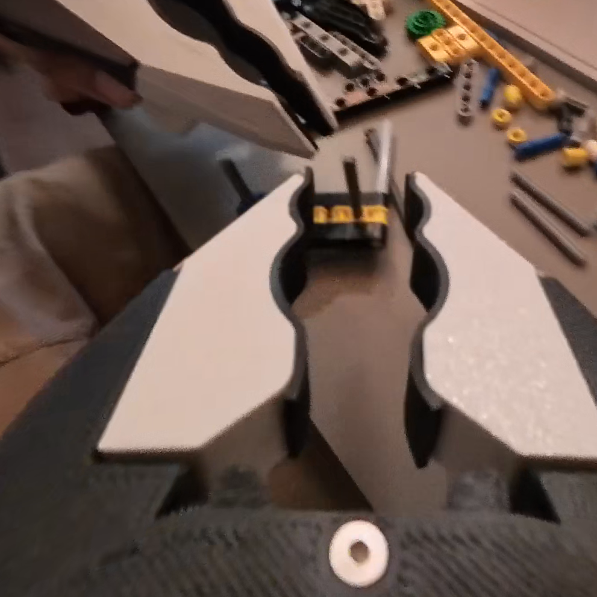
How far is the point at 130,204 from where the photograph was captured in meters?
0.308

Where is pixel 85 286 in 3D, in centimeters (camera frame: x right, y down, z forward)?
(-11.7, -1.2, 29.6)

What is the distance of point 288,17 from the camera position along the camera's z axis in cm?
25.8

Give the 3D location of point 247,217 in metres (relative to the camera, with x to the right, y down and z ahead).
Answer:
(-0.011, -0.020, 0.111)

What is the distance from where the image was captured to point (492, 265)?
0.091 m

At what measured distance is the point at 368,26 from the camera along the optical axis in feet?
0.784

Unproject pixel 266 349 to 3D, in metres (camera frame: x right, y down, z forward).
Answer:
(-0.004, 0.007, 0.081)

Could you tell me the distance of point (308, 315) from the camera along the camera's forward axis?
0.191 m

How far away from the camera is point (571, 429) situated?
0.066 m

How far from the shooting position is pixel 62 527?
0.065m

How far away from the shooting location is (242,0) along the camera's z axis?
0.532 feet

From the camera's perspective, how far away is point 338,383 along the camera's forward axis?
7.03 inches
